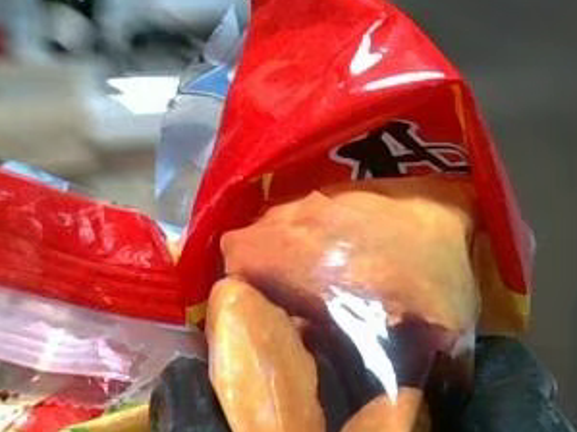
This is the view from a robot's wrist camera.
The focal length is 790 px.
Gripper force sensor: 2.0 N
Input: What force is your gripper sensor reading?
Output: My gripper force sensor reads 2.0 N.
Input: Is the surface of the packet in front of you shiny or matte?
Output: Shiny
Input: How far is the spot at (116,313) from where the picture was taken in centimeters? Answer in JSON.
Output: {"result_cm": 11.8}
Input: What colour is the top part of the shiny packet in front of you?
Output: Bright red
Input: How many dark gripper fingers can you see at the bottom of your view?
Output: Two
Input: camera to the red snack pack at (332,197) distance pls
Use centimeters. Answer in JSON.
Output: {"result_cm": 9.1}
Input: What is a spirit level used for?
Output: A spirit level is used to check whether a surface is perfectly horizontal or vertical.
